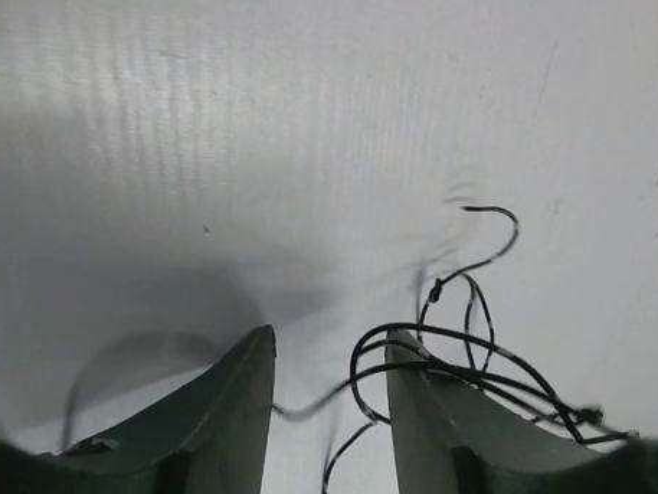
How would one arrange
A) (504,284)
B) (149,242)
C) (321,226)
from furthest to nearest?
(504,284) → (321,226) → (149,242)

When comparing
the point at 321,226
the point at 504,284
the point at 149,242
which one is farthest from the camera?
the point at 504,284

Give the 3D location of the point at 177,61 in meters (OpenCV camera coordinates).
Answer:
(-0.030, -0.037, 0.115)

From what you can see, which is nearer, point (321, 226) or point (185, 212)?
point (185, 212)

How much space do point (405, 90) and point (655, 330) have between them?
0.767ft

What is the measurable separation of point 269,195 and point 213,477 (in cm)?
7.5

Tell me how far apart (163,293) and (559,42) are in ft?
0.480

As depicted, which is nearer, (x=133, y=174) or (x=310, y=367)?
(x=133, y=174)

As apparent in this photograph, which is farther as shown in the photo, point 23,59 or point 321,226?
point 321,226

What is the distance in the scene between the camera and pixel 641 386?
31.5 centimetres

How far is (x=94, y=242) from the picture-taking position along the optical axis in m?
0.116

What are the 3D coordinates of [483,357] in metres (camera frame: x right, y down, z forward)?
(0.058, 0.042, 0.210)

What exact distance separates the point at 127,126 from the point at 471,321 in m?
0.136

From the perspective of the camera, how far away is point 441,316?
18.9cm

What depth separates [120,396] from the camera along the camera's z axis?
12.8 cm

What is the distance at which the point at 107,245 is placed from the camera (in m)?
0.117

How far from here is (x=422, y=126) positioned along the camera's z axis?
0.523 ft

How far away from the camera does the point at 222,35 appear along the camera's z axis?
0.392 ft

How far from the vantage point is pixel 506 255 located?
20.1 centimetres

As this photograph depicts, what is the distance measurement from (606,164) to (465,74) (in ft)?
0.308

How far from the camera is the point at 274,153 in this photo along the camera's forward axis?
13.4cm

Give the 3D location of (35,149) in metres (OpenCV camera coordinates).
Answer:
(-0.054, -0.018, 0.105)

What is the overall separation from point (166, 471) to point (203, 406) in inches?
1.23
